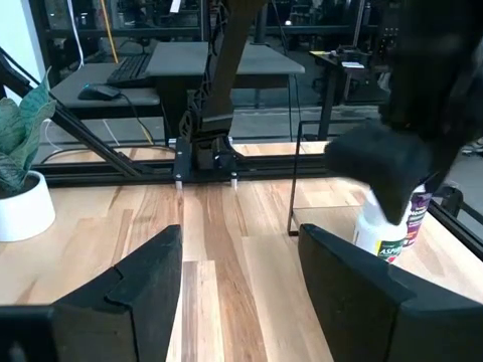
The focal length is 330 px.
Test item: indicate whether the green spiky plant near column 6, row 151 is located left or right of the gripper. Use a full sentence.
From the hand's current position, the green spiky plant near column 6, row 151 is to the left.
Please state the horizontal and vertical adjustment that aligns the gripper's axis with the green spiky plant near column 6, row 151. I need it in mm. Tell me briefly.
Shift 293mm left and 59mm down.
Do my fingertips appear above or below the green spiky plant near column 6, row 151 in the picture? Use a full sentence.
The fingertips appear below the green spiky plant near column 6, row 151 in the picture.
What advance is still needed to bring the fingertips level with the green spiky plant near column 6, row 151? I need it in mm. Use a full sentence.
For the fingertips to be even with the green spiky plant near column 6, row 151, the arm must advance 328mm.
